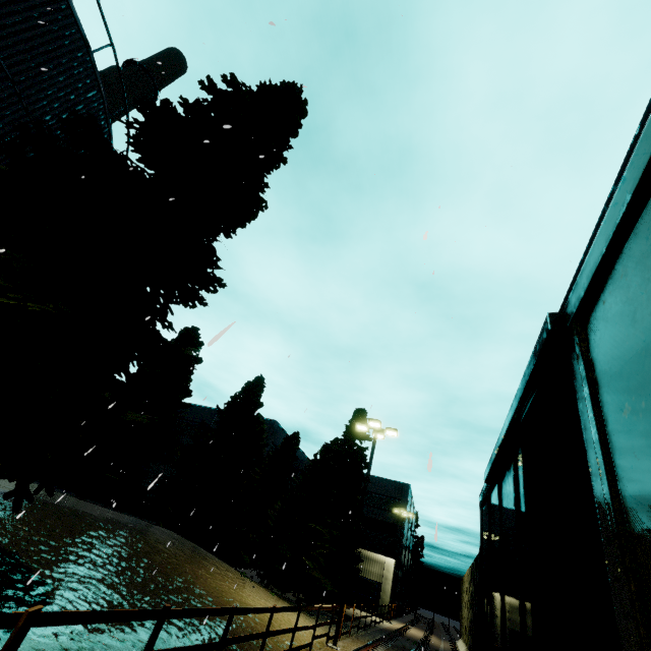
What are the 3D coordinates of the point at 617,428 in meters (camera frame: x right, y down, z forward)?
(1.68, 0.59, 1.87)

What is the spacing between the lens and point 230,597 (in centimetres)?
1309

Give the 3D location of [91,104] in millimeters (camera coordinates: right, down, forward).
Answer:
(-8261, -7795, 11469)

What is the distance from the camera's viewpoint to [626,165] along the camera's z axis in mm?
1854

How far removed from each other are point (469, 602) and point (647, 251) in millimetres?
14882

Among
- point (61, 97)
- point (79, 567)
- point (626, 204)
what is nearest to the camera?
point (626, 204)

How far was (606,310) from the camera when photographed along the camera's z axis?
6.94ft

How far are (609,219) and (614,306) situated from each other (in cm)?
54

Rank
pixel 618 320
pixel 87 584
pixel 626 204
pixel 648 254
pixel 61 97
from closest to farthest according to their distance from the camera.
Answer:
pixel 648 254, pixel 626 204, pixel 618 320, pixel 87 584, pixel 61 97

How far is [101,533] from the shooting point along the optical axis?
12500 millimetres

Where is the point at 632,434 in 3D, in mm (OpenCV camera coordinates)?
(1628, 580, 1728)

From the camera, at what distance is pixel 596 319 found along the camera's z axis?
2256 millimetres

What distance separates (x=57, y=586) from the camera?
6.99 metres

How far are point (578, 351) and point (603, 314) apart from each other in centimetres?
36

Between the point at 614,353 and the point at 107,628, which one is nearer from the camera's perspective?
the point at 614,353

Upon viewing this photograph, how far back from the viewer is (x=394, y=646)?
19250mm

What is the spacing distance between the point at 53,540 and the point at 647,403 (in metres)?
13.6

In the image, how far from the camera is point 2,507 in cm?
996

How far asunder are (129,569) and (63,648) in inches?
242

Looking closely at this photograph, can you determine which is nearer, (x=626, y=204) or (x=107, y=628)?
(x=626, y=204)

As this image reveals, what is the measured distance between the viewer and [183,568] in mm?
13820

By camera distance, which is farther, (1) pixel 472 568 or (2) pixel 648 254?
(1) pixel 472 568

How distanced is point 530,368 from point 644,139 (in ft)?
7.00
